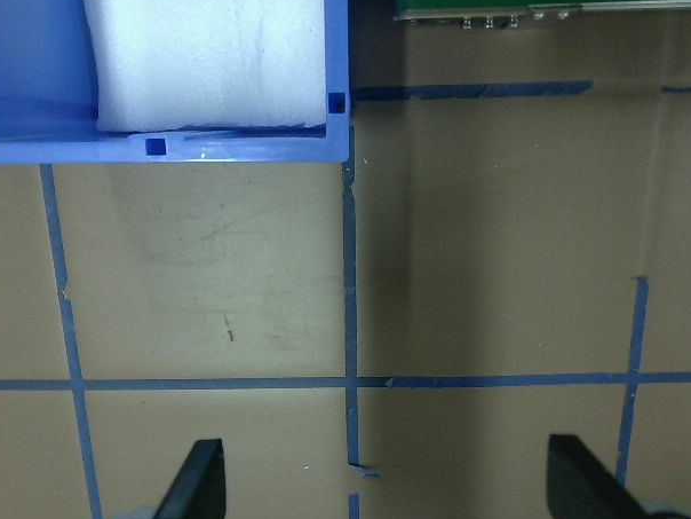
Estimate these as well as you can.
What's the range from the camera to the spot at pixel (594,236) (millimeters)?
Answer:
Roughly 421 mm.
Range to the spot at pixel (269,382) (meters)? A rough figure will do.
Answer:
Roughly 0.46 m from the viewpoint.
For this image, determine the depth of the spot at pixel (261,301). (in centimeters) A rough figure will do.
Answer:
Roughly 44 cm from the viewpoint.
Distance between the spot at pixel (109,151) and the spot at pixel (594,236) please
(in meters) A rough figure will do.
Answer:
Somewhere around 0.35 m.
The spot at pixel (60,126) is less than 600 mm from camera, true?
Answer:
Yes
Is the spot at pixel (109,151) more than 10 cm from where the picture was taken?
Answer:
Yes
